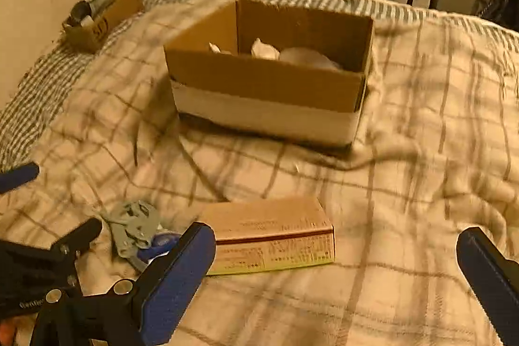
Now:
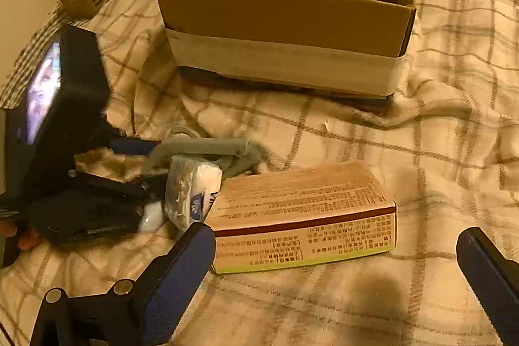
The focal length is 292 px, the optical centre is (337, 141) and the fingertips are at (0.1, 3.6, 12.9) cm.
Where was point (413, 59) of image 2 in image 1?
[372, 112]
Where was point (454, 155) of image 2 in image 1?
[402, 192]
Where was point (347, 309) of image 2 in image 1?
[303, 299]
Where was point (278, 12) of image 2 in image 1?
[262, 76]
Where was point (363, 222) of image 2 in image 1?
[309, 239]
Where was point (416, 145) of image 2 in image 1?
[370, 183]
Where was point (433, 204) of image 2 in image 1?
[377, 228]
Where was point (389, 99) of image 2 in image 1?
[349, 146]
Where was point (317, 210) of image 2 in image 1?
[276, 229]
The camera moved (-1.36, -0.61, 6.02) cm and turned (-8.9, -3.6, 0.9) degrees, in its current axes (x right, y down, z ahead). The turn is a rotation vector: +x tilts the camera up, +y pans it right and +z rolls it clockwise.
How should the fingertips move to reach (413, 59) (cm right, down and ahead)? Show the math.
Match in image 1: (372, 112)
Lens distortion: too large to triangulate
Depth ≈ 30.5 cm
Right of the camera ≈ 8.4 cm
Down from the camera ≈ -9.1 cm
From the fingertips = (right, down, depth) − fingertips = (8.4, -9.1, 30.5) − (0.1, 3.6, 12.9) = (8.3, -12.7, 17.6) cm
Between the fingers? no
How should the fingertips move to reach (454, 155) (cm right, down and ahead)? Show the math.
Match in image 1: (402, 192)
Lens distortion: too large to triangulate
Depth ≈ 24.5 cm
Right of the camera ≈ 10.4 cm
Down from the camera ≈ 1.2 cm
From the fingertips = (right, down, depth) − fingertips = (10.4, 1.2, 24.5) − (0.1, 3.6, 12.9) = (10.3, -2.4, 11.6) cm
Between the fingers? no
